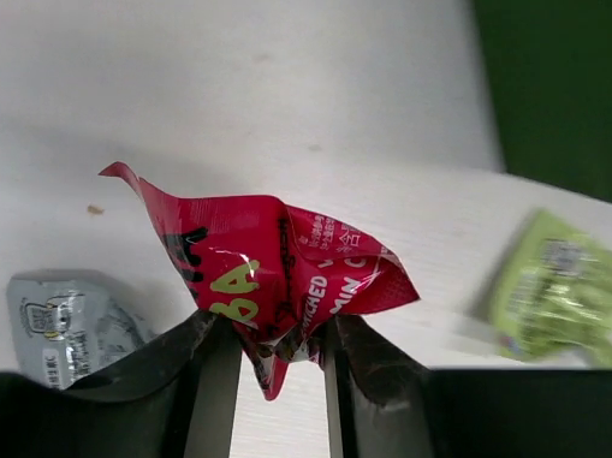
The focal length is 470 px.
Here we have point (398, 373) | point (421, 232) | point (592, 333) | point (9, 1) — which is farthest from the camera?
point (592, 333)

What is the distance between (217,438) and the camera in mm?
106

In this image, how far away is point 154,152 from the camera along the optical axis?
0.215m

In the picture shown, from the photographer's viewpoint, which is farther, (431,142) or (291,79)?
(431,142)

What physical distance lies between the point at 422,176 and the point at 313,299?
0.148 m

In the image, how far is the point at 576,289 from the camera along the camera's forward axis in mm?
280

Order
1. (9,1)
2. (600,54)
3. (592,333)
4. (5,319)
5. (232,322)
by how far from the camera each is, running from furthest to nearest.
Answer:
(592,333), (5,319), (9,1), (600,54), (232,322)

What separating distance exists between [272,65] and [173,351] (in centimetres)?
16.0

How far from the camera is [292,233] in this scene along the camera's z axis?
0.122m

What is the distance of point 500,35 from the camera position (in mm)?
209

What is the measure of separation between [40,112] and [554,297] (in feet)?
0.948

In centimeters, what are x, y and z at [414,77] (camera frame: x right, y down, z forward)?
(5.3, -7.4, 23.4)

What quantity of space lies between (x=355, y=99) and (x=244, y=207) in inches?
5.10

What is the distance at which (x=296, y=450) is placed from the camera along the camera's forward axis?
28.3cm

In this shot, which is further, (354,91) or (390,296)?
(354,91)

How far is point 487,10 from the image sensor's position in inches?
8.28

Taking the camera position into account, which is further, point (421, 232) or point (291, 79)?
point (421, 232)

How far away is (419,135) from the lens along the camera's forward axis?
0.796 feet

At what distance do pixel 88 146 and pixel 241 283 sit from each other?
5.07 inches

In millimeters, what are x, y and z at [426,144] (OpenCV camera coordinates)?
(62, -43, 245)

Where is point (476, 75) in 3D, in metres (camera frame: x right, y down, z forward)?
(0.086, -0.077, 0.239)

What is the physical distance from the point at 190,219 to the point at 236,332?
0.123ft

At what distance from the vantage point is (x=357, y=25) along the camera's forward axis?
0.220m
